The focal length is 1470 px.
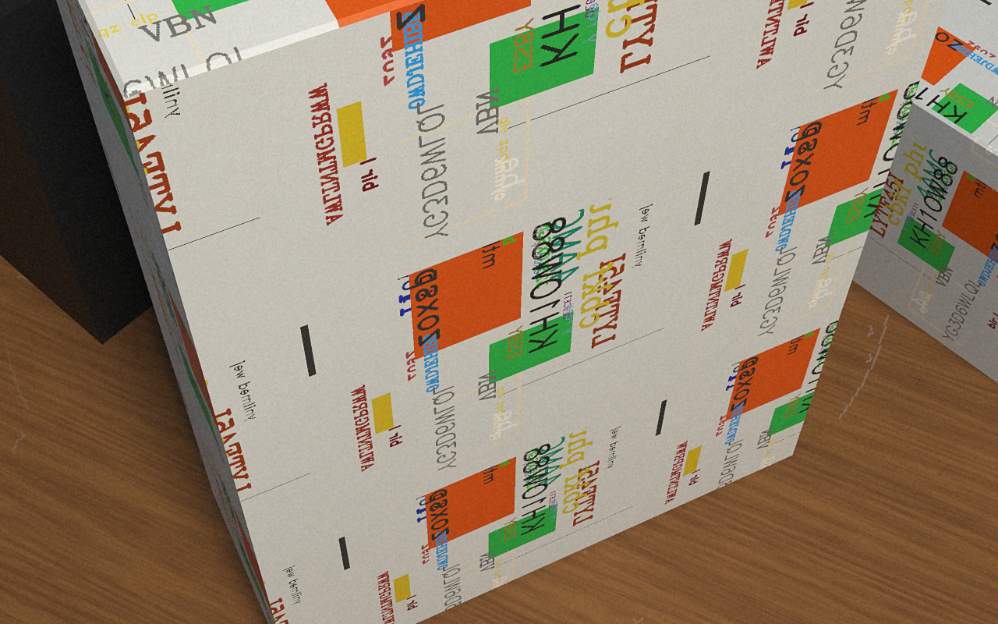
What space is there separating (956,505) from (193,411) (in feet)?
0.65

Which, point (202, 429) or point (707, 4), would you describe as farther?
point (202, 429)

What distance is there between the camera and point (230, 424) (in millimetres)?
260

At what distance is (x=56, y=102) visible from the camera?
1.130ft

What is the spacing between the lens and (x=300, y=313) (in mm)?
244

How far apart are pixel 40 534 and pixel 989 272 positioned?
255 millimetres

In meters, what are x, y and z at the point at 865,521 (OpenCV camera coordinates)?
(0.095, 0.054, 0.383)

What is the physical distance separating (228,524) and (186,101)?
193mm

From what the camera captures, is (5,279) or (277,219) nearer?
(277,219)

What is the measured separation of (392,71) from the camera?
21.0 centimetres

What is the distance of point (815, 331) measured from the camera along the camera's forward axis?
1.118 ft

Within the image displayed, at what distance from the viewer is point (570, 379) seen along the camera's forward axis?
0.30 metres

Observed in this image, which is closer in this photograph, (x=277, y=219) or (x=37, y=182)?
(x=277, y=219)

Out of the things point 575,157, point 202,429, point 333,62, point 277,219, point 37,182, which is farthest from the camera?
point 37,182

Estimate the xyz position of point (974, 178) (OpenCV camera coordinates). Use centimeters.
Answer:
(11.8, -3.3, 36.6)

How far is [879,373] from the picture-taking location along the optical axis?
1.342 feet

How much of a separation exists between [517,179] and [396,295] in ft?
0.10

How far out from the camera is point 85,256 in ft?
1.26

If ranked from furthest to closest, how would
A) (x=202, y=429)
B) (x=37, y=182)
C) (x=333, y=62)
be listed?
(x=37, y=182) > (x=202, y=429) > (x=333, y=62)

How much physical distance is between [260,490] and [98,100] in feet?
0.28

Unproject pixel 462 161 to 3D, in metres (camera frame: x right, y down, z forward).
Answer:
(-0.006, -0.024, 0.233)

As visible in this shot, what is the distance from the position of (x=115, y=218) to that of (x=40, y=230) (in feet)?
0.06

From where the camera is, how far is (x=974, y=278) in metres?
0.39
